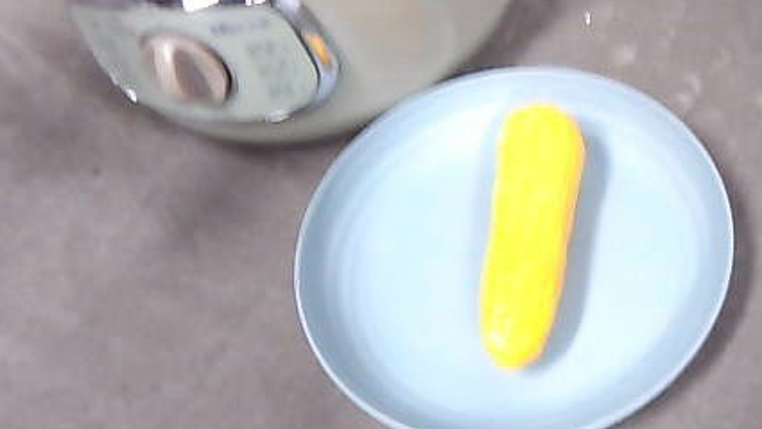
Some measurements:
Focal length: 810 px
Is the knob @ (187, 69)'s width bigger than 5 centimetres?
no
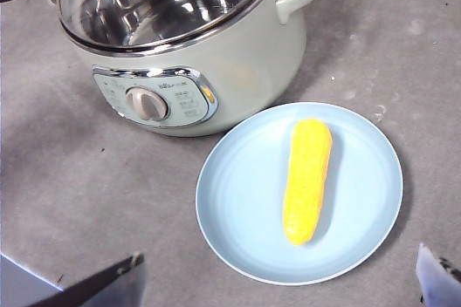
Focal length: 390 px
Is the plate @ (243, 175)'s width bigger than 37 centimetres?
no
